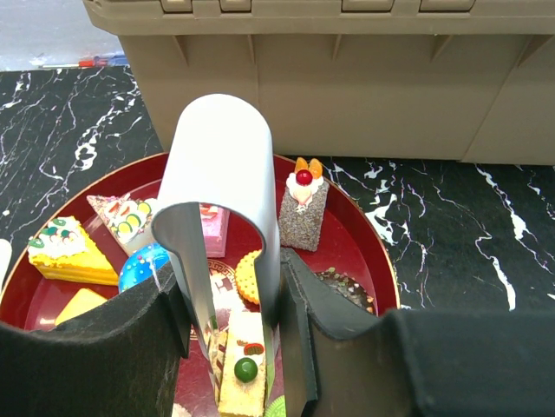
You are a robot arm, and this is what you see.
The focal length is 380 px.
Question: Between the tray at pixel column 17, row 295 and the spot at pixel column 158, row 304, which is further from where the shot was taken? Answer in a sentence.
Answer: Of the spot at pixel column 158, row 304 and the tray at pixel column 17, row 295, the one sitting further away is the tray at pixel column 17, row 295.

Question: Is the spot at pixel column 220, row 173 more in the foreground than the spot at pixel column 331, row 93?
Answer: yes

Question: Is it more than 7 inches from the camera to the spot at pixel column 486, row 107?
Answer: yes

Question: Is the spot at pixel column 473, row 162 out past 30 inches from the camera?
Answer: no

Question: If you stretched a string from the tray at pixel column 17, row 295 straight to the spot at pixel column 473, row 162, how long would it be? Answer in a sentence.
Answer: Going straight from the tray at pixel column 17, row 295 to the spot at pixel column 473, row 162 covers 16.9 inches.

Question: Work out how far the spot at pixel column 531, row 232 is from the camera's viewpoint. Answer in a sentence.
Answer: The distance from the camera to the spot at pixel column 531, row 232 is 13.6 inches.

Question: Quick one: depth of the spot at pixel column 350, row 121? Answer in a sentence.
Answer: The camera depth at the spot at pixel column 350, row 121 is 13.7 inches.

